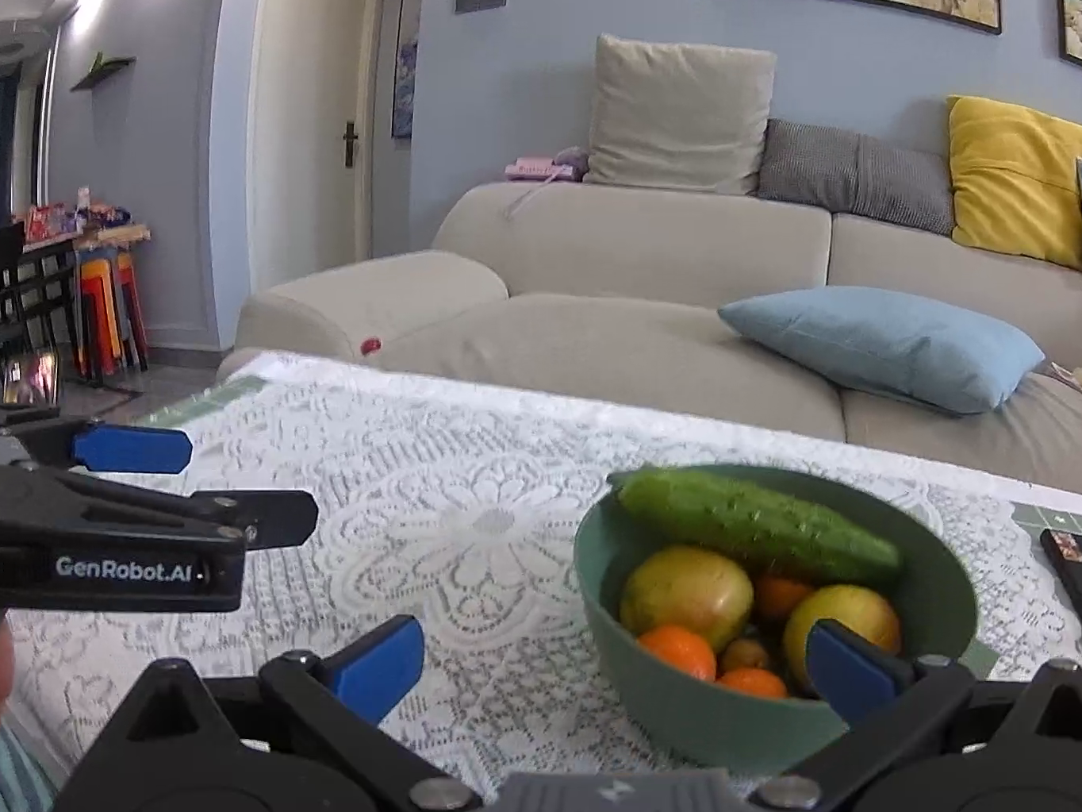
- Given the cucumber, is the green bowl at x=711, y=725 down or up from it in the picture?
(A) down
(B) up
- (A) down
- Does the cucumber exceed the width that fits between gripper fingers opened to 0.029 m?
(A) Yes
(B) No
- (A) Yes
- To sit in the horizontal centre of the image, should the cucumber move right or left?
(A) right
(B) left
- (B) left
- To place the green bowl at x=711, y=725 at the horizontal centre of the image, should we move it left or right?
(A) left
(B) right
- (A) left
